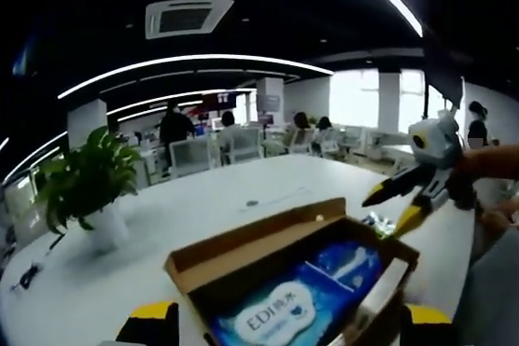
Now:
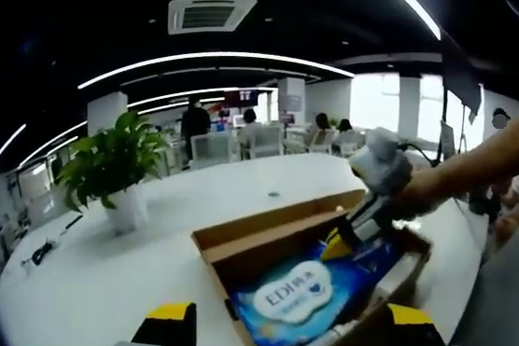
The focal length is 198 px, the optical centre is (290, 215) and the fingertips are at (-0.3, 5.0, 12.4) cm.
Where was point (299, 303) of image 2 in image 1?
[281, 327]
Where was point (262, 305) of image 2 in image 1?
[243, 330]
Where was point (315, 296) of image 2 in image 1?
[296, 318]
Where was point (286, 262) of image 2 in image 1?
[265, 284]
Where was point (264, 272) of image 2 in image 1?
[244, 296]
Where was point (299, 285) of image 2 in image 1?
[280, 308]
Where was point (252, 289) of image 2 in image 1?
[232, 314]
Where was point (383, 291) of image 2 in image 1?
[367, 309]
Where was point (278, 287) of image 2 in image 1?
[259, 311]
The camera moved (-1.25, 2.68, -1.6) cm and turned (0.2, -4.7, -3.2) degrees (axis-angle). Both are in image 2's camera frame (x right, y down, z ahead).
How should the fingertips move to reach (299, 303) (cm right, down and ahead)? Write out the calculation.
Same point in image 1: (281, 327)
Lens distortion: too large to triangulate
Estimated depth ≈ 22.7 cm
Right of the camera ≈ 1.1 cm
Down from the camera ≈ 10.9 cm
Offset = (right, down, depth) - fingertips = (1.1, 10.9, 22.7) - (-0.3, 5.0, 12.4) = (1.4, 5.9, 10.3) cm
Between the fingers? no
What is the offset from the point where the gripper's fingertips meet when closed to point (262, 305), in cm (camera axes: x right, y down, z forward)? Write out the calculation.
Same point in image 1: (243, 330)
Lens distortion: too large to triangulate
Estimated depth ≈ 22.7 cm
Right of the camera ≈ -3.5 cm
Down from the camera ≈ 11.3 cm
Offset = (right, down, depth) - fingertips = (-3.5, 11.3, 22.7) - (-0.3, 5.0, 12.4) = (-3.2, 6.3, 10.3) cm
Between the fingers? no
